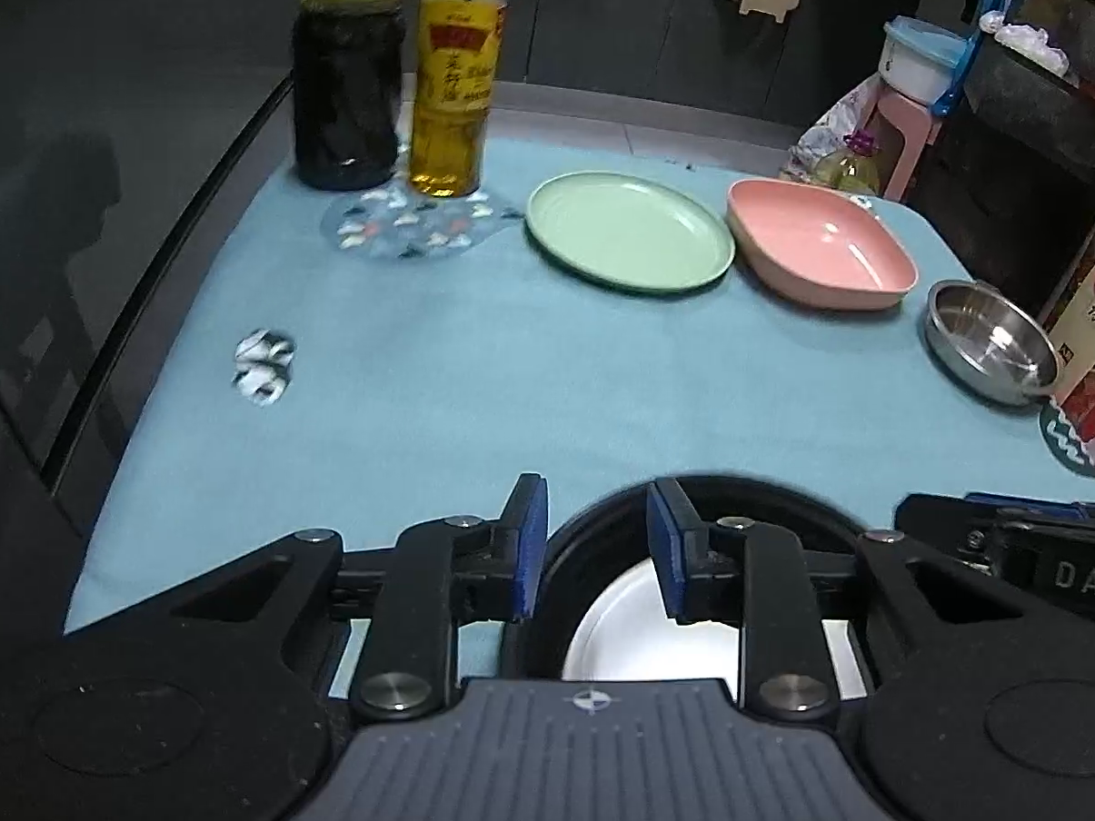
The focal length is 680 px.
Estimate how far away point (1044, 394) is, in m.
0.41
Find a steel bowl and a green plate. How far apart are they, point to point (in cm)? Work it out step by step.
Steel bowl: pixel (982, 338), depth ≈ 48.0 cm
Green plate: pixel (624, 232), depth ≈ 48.2 cm
Offset in the image plane ≈ 29.8 cm
Depth offset = 48.2 - 48.0 = 0.2 cm
Total distance = √(offset in the image plane² + depth offset²) = √(29.8² + 0.2²) = 29.8 cm
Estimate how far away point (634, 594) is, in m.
0.22
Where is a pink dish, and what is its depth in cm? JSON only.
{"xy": [811, 244], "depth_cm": 52.5}
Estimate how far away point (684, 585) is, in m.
0.10
